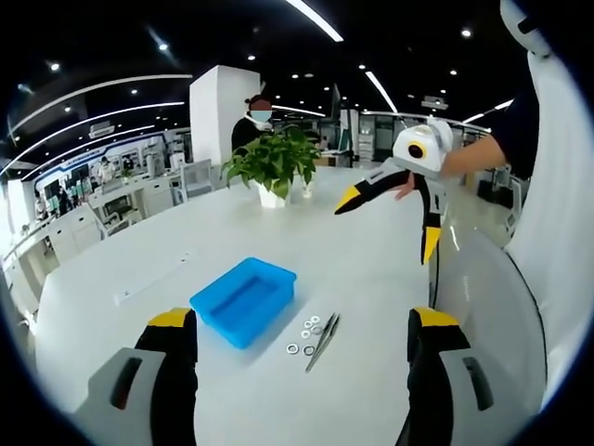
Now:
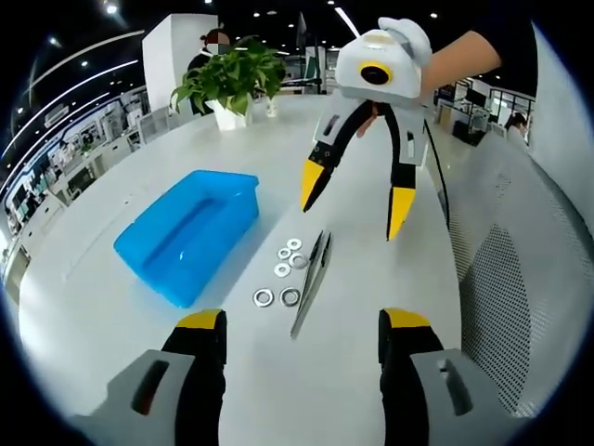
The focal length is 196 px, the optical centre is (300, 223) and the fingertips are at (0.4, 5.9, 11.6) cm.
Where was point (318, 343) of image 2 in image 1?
[326, 380]
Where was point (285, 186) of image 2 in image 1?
[315, 270]
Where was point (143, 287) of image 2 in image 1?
[208, 329]
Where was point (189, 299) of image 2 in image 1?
[245, 344]
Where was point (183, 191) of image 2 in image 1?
[240, 271]
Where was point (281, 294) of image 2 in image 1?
[303, 348]
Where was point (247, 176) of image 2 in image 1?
[288, 271]
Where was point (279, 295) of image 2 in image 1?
[302, 349]
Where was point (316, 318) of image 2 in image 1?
[325, 365]
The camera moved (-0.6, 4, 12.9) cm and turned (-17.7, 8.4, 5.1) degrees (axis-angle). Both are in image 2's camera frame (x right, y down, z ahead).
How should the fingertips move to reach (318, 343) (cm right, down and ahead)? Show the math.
In image 1: (326, 380)
Lens distortion: too large to triangulate
Depth by eye: about 13.4 cm
Right of the camera: about 1.4 cm
Down from the camera: about 9.5 cm
Offset = (right, down, depth) - fingertips = (1.4, 9.5, 13.4) - (0.4, 5.9, 11.6) = (1.0, 3.6, 1.8) cm
Would closing now pinch that exact spot? no
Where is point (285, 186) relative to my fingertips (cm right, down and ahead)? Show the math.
In image 1: (315, 270)
Lens distortion: too large to triangulate
Depth by eye: about 30.4 cm
Right of the camera: about -2.4 cm
Down from the camera: about -5.9 cm
Offset = (right, down, depth) - fingertips = (-2.4, -5.9, 30.4) - (0.4, 5.9, 11.6) = (-2.8, -11.8, 18.8) cm
Would closing now pinch that exact spot? no
